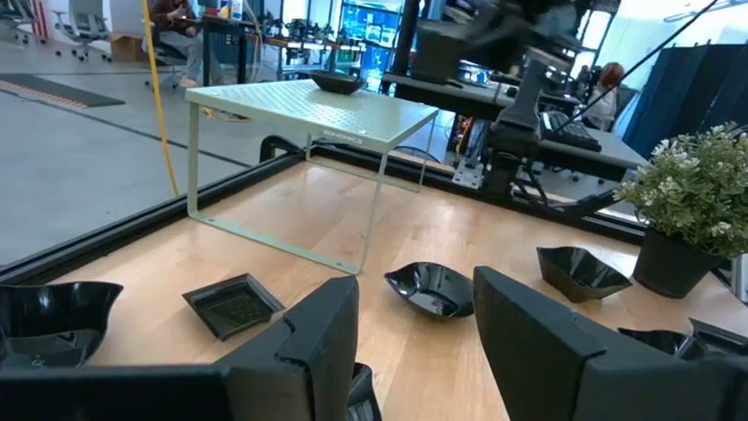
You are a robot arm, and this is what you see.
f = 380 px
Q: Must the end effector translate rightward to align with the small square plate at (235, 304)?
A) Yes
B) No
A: B
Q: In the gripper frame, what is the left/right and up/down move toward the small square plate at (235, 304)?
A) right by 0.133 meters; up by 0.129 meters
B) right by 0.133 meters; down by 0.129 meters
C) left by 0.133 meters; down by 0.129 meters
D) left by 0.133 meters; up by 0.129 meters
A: C
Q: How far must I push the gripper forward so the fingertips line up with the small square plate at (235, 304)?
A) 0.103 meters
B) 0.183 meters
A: B
